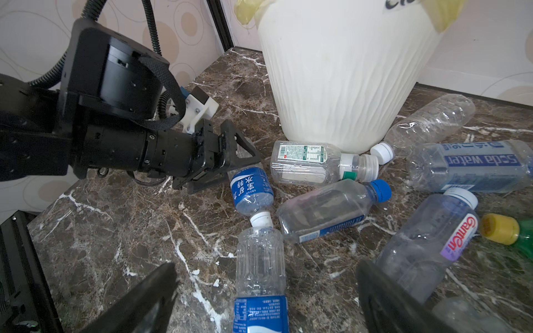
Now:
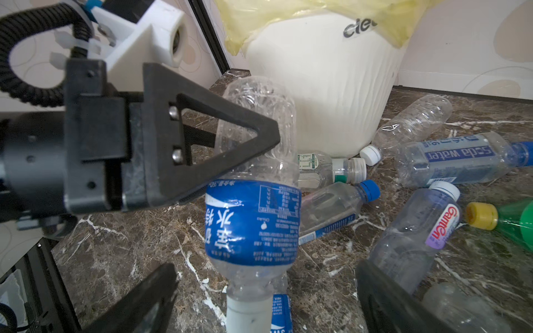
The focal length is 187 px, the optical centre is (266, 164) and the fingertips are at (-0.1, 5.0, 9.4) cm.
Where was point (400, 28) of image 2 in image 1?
[452, 3]
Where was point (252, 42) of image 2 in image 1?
[270, 6]
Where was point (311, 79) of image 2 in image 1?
[335, 59]
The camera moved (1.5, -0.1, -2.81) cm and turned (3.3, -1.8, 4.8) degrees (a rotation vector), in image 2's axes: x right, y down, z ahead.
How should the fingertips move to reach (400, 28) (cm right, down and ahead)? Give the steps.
Match in image 1: (452, 3)
Lens distortion: small
With the camera's turn undone = (452, 3) rotated by (-3.3, 1.8, -4.8) degrees = (441, 2)
Parallax in x = 441 - 400 = 41 px
Pixels from centre = 441 - 266 = 175 px
Depth = (focal length * move right - pixels from centre * move ahead) / parallax = (187 * 1.5 - 175 * (-2.81)) / 41 = (280.5 - (-491.75)) / 41 = 772.25 / 41 = 18.8 cm
Right of the camera ~ 13.6 cm
Down from the camera ~ -12.9 cm
Offset = (right, down, depth) - fingertips = (13.6, -12.9, 18.8) - (-0.1, 5.0, 9.4) = (13.7, -17.9, 9.4) cm
If I closed now, would that point be between the fingertips? no
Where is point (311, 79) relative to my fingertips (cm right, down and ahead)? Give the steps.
Match in image 1: (335, 59)
Lens distortion: small
With the camera's turn undone = (335, 59) rotated by (-3.3, 1.8, -4.8) degrees = (331, 66)
Parallax in x = 331 - 311 = 20 px
Pixels from centre = 331 - 266 = 65 px
Depth = (focal length * move right - pixels from centre * move ahead) / parallax = (187 * 1.5 - 65 * (-2.81)) / 20 = (280.5 - (-182.65)) / 20 = 463.15 / 20 = 23.2 cm
Right of the camera ~ 5.6 cm
Down from the camera ~ -9.9 cm
Offset = (right, down, depth) - fingertips = (5.6, -9.9, 23.2) - (-0.1, 5.0, 9.4) = (5.7, -14.9, 13.8) cm
If I closed now, would that point be between the fingertips? no
